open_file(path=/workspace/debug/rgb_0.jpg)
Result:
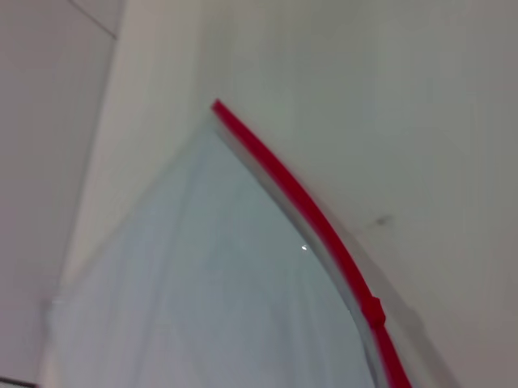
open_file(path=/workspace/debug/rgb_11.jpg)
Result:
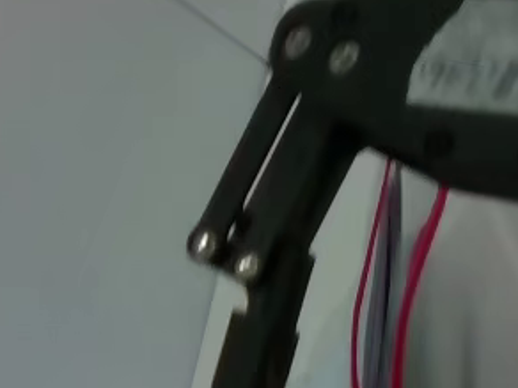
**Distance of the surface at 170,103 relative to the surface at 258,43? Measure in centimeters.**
8.0

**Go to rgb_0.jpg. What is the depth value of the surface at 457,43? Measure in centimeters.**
22.4

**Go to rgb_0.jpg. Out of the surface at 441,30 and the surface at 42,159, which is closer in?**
surface at 441,30

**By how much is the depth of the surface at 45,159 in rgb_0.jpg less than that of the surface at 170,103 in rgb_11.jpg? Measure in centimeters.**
14.3

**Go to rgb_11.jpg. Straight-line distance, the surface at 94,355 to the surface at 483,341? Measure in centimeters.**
20.2

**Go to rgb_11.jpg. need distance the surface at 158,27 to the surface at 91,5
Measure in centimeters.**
4.1

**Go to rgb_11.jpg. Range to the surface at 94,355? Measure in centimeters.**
47.2

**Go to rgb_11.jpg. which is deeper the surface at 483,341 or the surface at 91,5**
surface at 91,5

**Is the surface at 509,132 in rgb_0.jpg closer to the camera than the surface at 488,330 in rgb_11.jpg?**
Yes.

